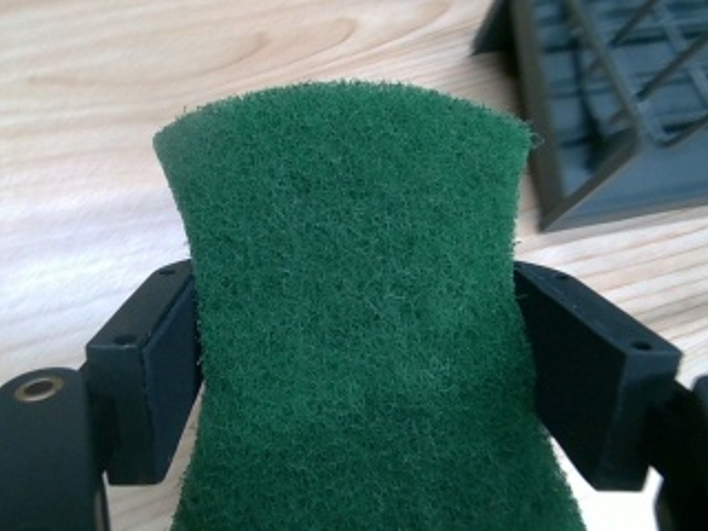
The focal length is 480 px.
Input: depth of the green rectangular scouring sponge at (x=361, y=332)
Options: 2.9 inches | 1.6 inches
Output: 2.9 inches
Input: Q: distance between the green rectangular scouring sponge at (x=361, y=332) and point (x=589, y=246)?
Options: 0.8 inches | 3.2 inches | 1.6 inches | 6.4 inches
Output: 6.4 inches
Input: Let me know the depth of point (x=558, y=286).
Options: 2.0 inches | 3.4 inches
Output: 3.4 inches
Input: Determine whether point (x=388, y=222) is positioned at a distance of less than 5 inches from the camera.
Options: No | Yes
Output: Yes
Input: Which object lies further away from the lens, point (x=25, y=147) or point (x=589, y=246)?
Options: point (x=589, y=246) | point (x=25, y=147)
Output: point (x=589, y=246)
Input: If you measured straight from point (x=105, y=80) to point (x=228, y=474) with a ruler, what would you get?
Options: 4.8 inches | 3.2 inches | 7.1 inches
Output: 7.1 inches
